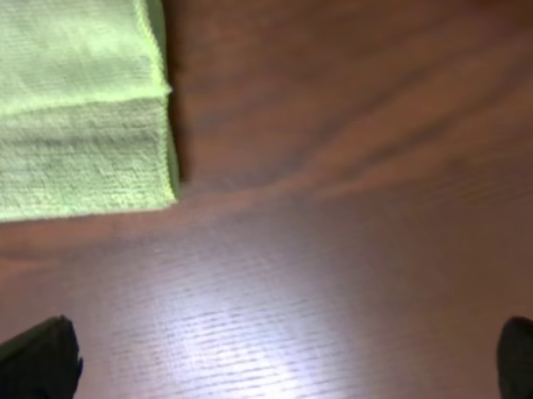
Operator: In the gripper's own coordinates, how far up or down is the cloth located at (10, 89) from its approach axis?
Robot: up 2.8 cm
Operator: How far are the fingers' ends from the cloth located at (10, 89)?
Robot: 19.2 cm
